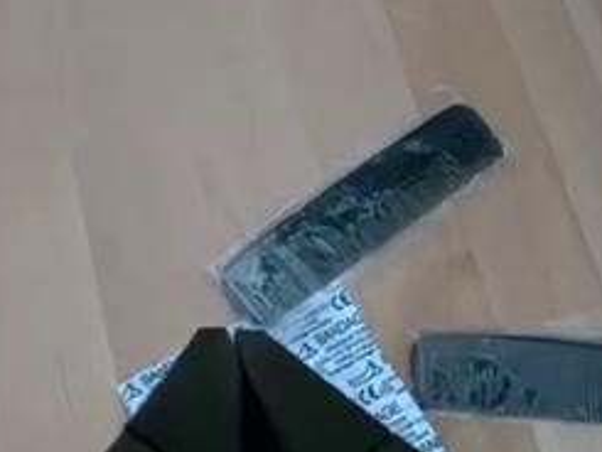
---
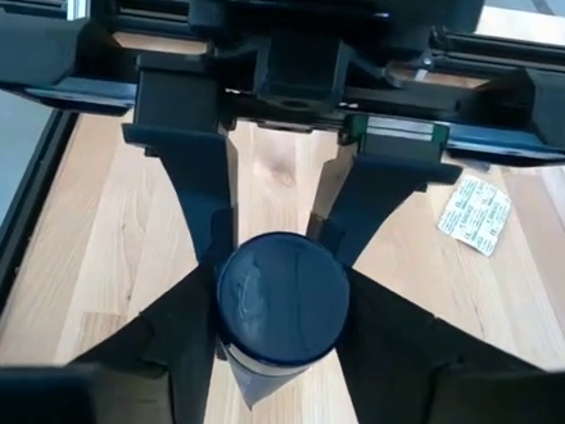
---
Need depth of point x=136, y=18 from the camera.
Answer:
51.1 cm
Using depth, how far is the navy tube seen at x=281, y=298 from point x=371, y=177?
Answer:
4.7 cm
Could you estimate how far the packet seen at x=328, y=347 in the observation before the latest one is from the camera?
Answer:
29.4 cm
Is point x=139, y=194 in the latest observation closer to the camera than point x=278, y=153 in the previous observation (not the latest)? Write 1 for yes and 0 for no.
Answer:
0
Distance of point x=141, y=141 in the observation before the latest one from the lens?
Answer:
30.3 cm
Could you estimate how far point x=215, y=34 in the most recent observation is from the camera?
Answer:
10.6 cm
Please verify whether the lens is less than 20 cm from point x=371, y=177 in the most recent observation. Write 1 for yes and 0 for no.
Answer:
1
